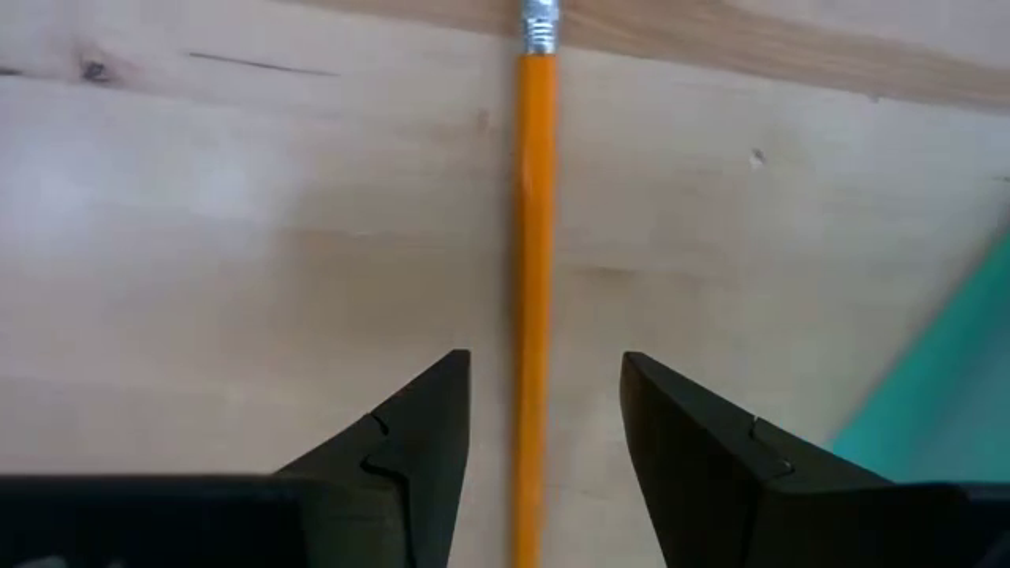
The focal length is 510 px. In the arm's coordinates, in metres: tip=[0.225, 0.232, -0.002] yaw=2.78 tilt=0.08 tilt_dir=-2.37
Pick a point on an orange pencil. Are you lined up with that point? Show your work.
Orange pencil: at (534, 237)
Going straight down, the gripper lands at: (551, 360)
Gap right in the picture: about -0.003 m
Gap up in the picture: about 0.029 m
Picture right, in the arm's axes = (cos(yaw), sin(yaw)) = (cos(2.78), sin(2.78)) = (-0.935, 0.354)
Picture up, in the arm's axes = (-sin(yaw), cos(yaw)) = (-0.354, -0.935)
Move = gap right * picture right + gap up * picture up = -0.003 * (-0.935, 0.354) + 0.029 * (-0.354, -0.935) = (-0.007, -0.028) m
Target = tip + move = (0.225, 0.232) + (-0.007, -0.028) = (0.218, 0.204) m
Length of the move = sqrt((-0.007)^2 + (-0.028)^2) = 0.029 m
Lined up (within 0.02 m)? 0.029 >= 0.02, so no
